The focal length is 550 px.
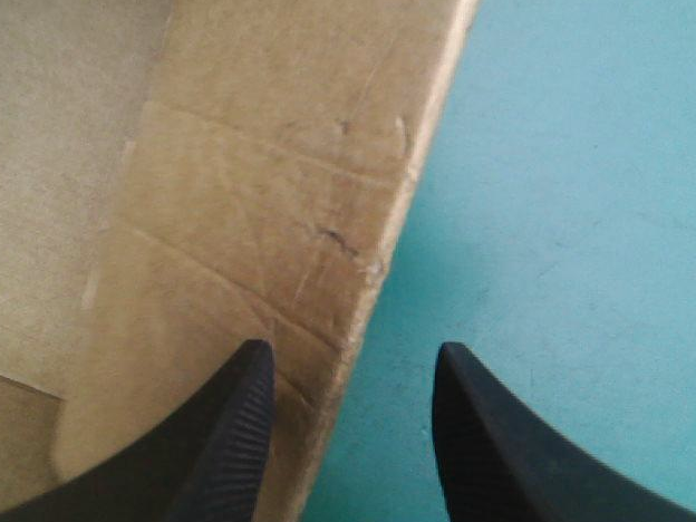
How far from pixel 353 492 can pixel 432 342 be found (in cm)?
6.8

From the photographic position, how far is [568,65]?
198 mm

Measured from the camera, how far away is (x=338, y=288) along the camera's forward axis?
0.120 meters

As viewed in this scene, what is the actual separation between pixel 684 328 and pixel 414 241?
0.340 ft

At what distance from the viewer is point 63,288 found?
220 mm

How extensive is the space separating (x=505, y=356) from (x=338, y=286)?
11.6cm

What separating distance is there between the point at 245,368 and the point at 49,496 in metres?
0.041

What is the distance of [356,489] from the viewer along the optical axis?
225 mm

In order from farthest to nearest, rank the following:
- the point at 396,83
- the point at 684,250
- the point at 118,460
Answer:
the point at 684,250 > the point at 396,83 > the point at 118,460

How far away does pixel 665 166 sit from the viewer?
0.200m

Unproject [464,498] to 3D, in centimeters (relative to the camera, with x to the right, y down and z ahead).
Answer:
(2.0, 4.1, 9.7)

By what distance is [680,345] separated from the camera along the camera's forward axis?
207mm

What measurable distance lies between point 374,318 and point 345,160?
0.342 ft

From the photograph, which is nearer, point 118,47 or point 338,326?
point 338,326

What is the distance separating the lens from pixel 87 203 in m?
0.215

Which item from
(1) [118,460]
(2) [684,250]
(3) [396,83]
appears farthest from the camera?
(2) [684,250]

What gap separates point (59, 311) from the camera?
0.727ft

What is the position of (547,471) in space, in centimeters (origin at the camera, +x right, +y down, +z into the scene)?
(2.6, 2.8, 7.4)

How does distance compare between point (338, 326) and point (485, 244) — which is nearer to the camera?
point (338, 326)

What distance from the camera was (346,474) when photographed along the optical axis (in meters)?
0.224

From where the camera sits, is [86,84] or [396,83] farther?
[86,84]

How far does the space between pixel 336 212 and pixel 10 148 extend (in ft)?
0.529

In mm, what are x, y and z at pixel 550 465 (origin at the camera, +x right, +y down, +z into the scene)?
(27, 27, 76)
